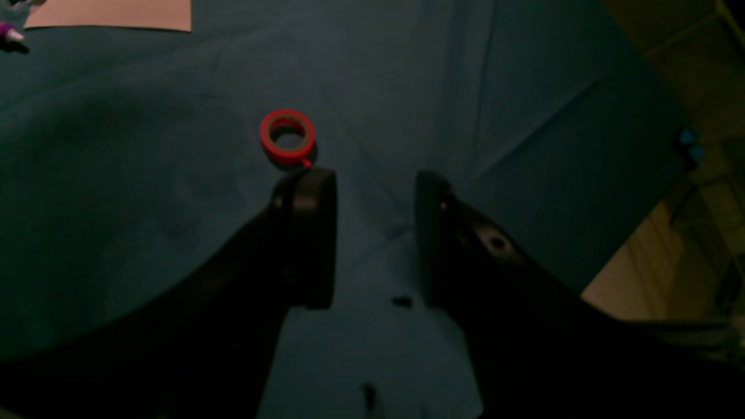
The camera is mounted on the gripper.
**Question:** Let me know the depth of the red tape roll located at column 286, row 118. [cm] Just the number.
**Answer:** 27.6

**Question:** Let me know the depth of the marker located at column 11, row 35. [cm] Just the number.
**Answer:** 23.4

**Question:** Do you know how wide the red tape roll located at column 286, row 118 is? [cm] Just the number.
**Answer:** 4.4

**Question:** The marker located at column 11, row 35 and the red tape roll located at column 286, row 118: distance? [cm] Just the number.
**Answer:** 20.9

